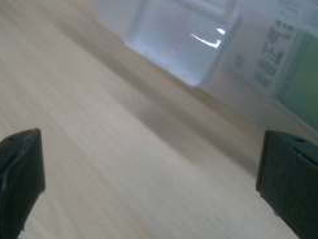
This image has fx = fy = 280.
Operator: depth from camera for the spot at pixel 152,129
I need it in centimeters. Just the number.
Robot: 21.9
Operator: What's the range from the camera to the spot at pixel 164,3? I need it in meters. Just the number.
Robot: 0.179
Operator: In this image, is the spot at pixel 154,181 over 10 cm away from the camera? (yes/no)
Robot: Yes
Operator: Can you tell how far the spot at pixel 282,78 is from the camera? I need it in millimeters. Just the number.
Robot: 177
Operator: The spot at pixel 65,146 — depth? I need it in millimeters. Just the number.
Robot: 213
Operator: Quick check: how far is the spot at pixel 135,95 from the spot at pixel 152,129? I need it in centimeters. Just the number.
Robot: 3.7
